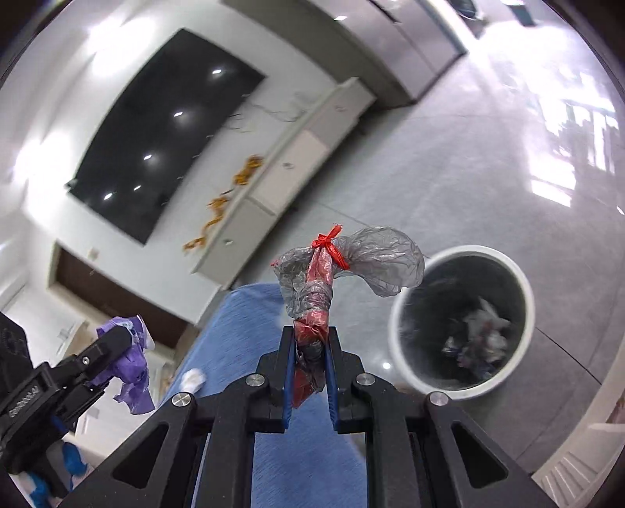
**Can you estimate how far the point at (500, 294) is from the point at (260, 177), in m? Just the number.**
1.442

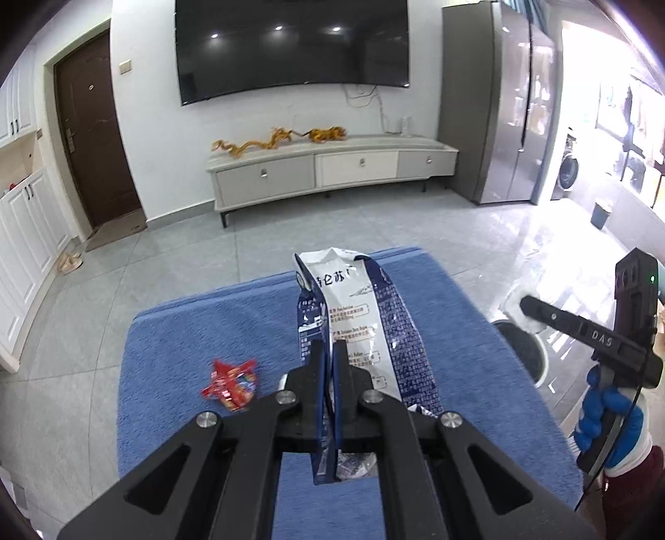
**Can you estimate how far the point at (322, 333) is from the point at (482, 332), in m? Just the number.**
0.337

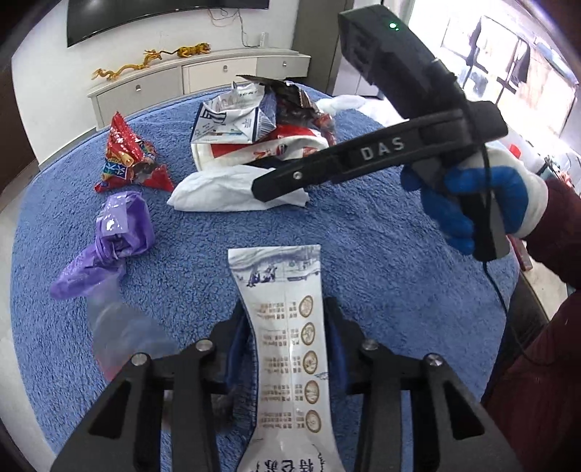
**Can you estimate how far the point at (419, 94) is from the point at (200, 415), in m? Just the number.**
0.170

